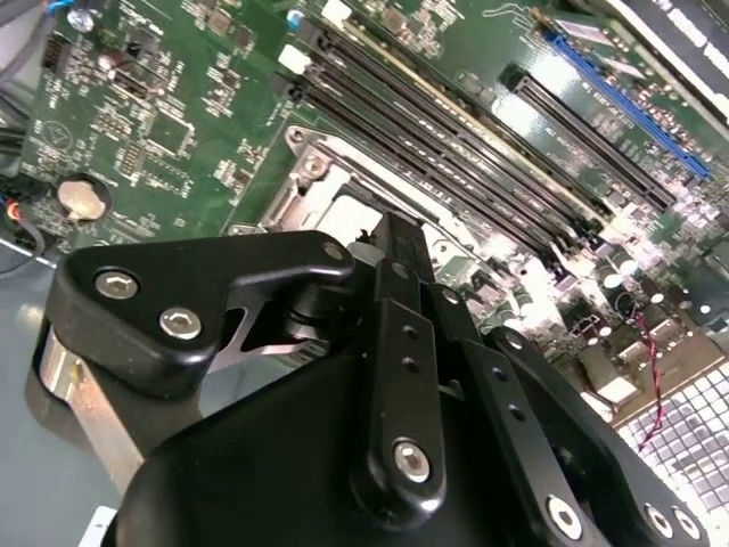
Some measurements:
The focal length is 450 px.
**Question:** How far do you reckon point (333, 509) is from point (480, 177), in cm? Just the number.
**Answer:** 16.1

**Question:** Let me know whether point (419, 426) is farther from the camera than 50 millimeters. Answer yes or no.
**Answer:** yes

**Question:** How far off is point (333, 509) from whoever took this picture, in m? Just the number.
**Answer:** 0.059

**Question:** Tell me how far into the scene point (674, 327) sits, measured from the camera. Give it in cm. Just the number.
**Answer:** 22.0

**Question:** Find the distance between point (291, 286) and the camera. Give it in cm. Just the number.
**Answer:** 10.2

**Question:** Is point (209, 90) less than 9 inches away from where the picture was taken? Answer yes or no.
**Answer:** yes

